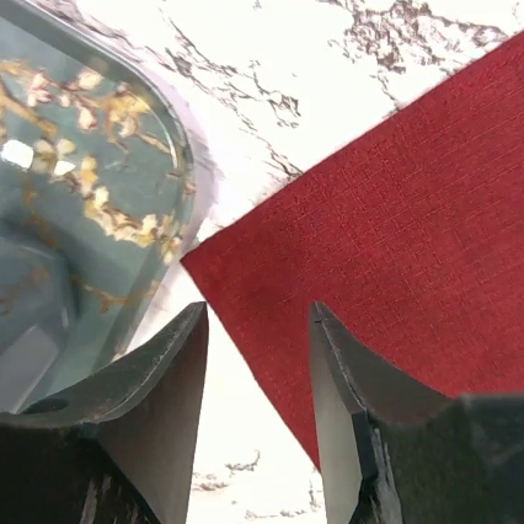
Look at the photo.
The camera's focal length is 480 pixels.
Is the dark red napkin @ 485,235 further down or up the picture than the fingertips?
up

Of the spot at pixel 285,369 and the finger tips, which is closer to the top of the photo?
the finger tips

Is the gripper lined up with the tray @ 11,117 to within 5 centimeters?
no

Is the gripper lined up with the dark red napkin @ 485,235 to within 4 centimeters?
no

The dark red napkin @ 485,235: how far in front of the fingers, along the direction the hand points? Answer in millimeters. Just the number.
42

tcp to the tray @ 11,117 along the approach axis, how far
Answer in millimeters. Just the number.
77

